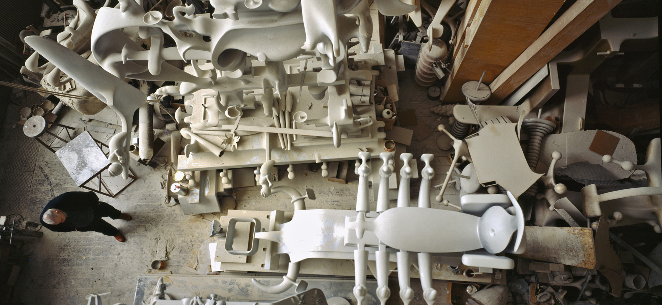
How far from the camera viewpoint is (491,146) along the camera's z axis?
12.6 ft

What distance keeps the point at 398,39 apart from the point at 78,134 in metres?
5.77

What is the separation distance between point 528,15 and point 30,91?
8.14m

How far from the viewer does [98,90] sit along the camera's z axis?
2.81 m

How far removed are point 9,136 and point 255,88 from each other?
5.38 meters

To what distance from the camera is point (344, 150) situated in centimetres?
441

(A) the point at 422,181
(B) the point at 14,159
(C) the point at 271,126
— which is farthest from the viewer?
(B) the point at 14,159

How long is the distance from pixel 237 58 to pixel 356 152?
2051 mm

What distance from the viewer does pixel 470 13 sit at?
155 inches

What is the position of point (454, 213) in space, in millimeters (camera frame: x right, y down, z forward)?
(1037, 509, 2691)

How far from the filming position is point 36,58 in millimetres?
4012

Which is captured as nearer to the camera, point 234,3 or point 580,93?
point 234,3

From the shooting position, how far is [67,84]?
4781 mm

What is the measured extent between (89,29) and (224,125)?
8.29ft

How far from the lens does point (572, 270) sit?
3789 mm

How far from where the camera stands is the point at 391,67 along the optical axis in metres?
4.86

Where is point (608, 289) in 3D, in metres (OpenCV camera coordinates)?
(3.25, 1.60, 3.75)

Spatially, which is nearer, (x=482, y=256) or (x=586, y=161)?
(x=482, y=256)

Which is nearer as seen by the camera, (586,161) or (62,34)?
(586,161)

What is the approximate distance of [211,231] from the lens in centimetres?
425

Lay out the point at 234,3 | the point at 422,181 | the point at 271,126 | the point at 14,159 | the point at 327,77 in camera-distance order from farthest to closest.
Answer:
the point at 14,159 → the point at 271,126 → the point at 327,77 → the point at 422,181 → the point at 234,3

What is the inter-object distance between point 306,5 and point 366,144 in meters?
2.49

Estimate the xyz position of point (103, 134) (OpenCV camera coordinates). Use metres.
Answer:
(-4.00, -0.31, 5.64)
